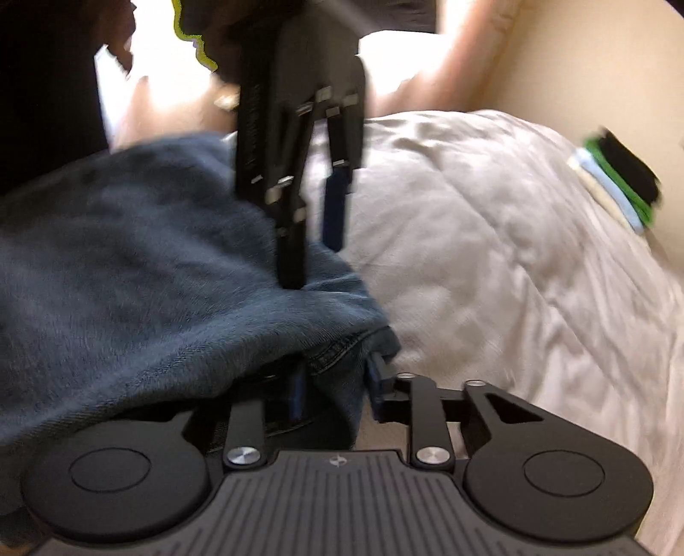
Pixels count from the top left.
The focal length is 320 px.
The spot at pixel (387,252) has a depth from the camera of 28.5cm.
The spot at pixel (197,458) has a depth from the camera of 5.2cm.
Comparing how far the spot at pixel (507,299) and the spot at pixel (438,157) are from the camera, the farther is the spot at pixel (438,157).
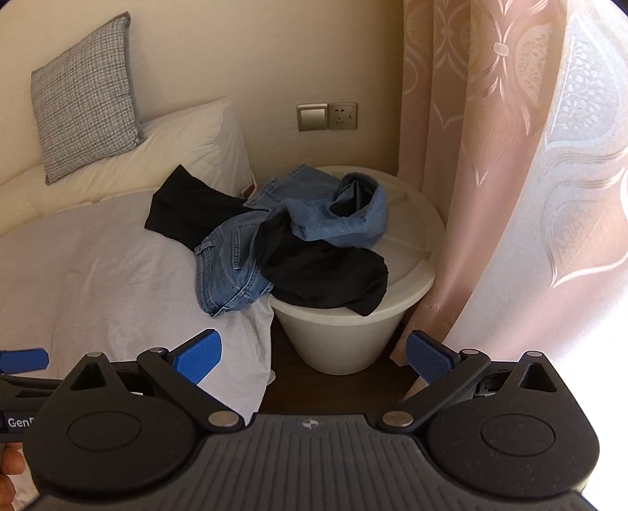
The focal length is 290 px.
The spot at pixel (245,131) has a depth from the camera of 78.4cm.
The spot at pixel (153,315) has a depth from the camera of 46.6cm.
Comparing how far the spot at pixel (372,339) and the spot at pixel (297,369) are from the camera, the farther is the spot at pixel (297,369).
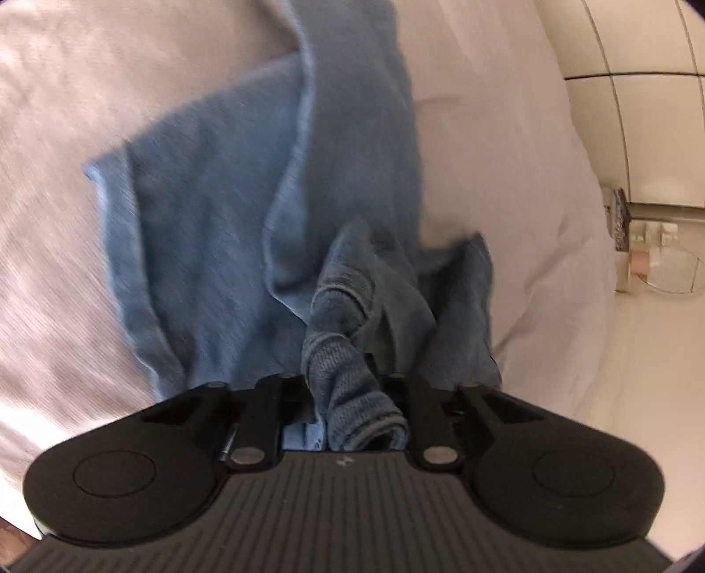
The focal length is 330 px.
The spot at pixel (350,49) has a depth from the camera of 17.2cm.
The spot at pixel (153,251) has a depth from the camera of 13.0cm.
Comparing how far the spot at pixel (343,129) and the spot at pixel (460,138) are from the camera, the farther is the spot at pixel (460,138).
